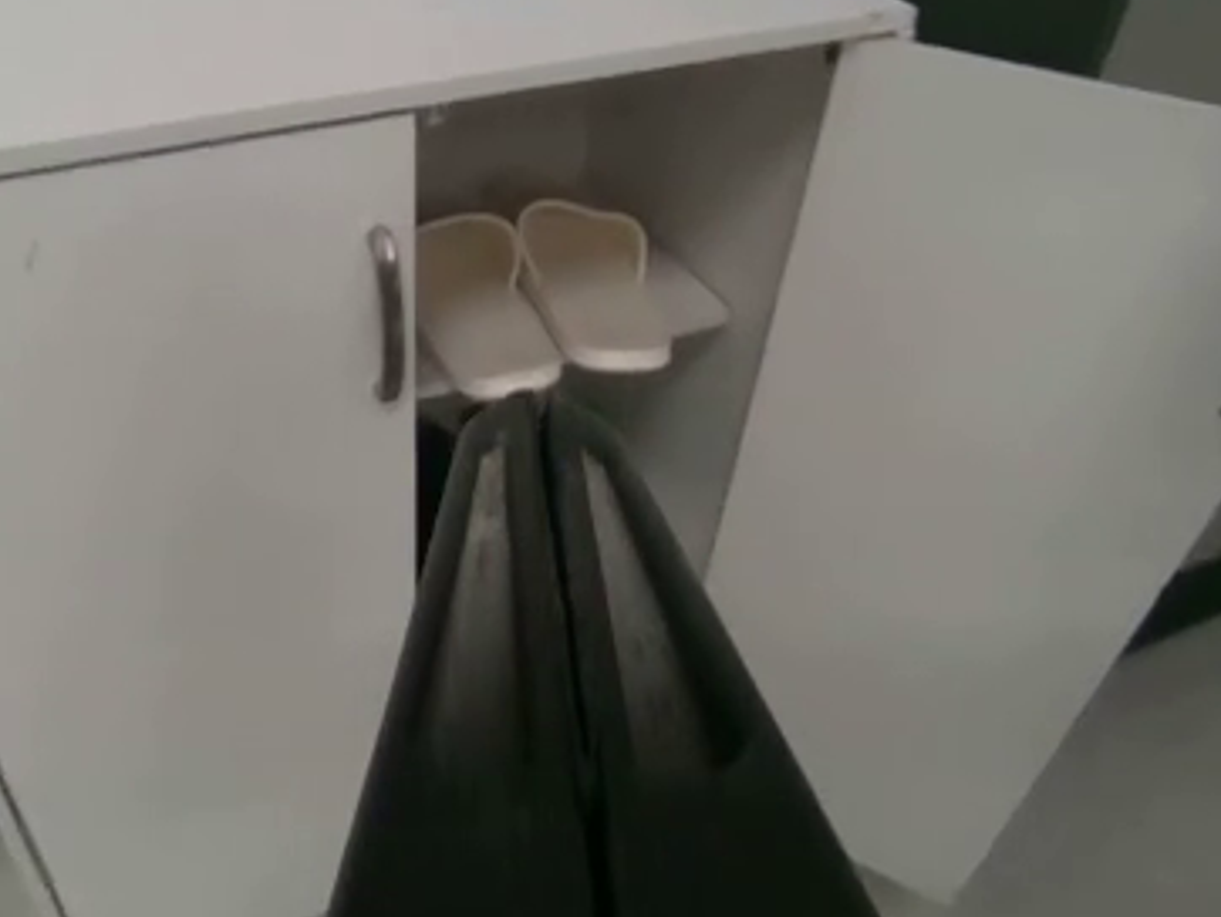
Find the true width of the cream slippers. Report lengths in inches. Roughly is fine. Approx. 3 inches
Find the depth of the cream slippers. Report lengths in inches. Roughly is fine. Approx. 26 inches
